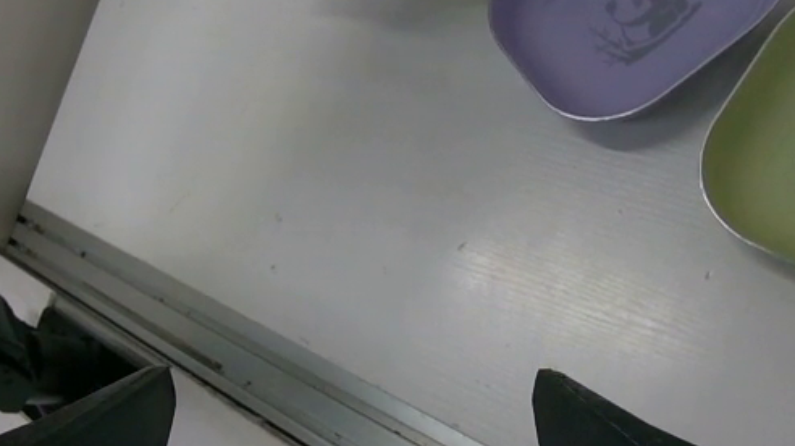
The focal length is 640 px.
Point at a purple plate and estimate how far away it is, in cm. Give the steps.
Position in the image: (609, 10)
Opposite edges: (490, 21), (758, 21)
Apparent size = 758 - 490 = 268 px
Actual size: about 14.8 cm
Depth = focal length * actual size / apparent size = 640 * 14.8 / 268 = 35.3 cm
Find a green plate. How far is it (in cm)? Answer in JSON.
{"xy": [789, 155], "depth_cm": 32.0}
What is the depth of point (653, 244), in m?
0.349
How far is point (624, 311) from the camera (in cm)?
35.2
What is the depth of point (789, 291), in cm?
31.1
